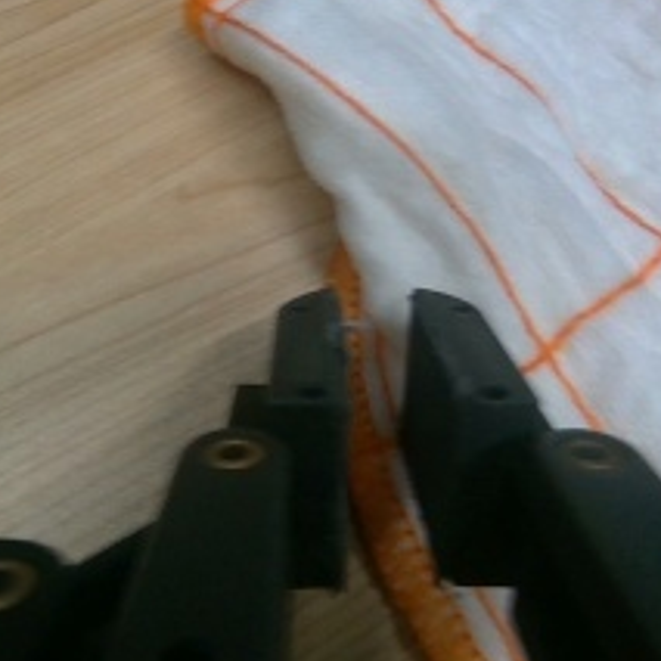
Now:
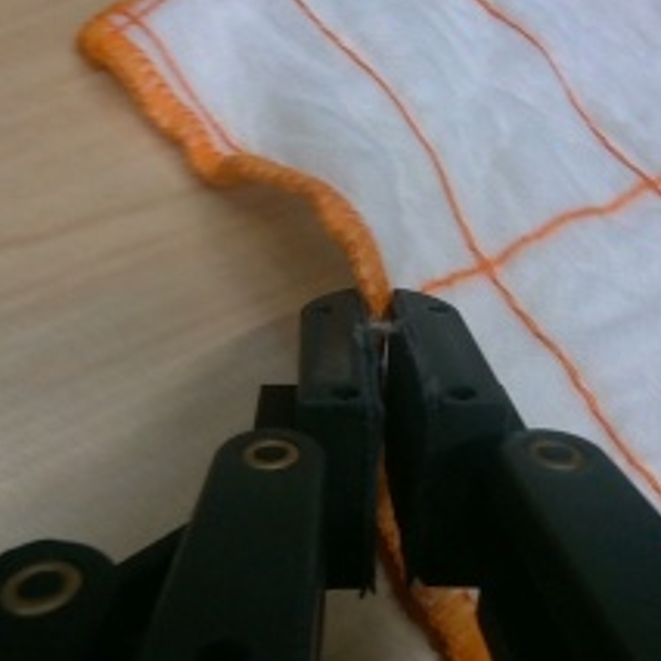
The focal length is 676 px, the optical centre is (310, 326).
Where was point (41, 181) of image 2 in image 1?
out of view
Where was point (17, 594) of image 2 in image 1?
on the gripper
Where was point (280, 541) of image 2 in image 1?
on the gripper
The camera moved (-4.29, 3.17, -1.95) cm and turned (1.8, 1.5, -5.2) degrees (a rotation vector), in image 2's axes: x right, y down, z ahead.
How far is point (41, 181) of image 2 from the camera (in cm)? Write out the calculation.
Match in image 1: out of view, so can't triangulate
Depth by eye: about 12.6 cm
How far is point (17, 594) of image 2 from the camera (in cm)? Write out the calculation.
Match in image 1: it moves with the camera, so can't triangulate
Depth by eye: about 5.7 cm
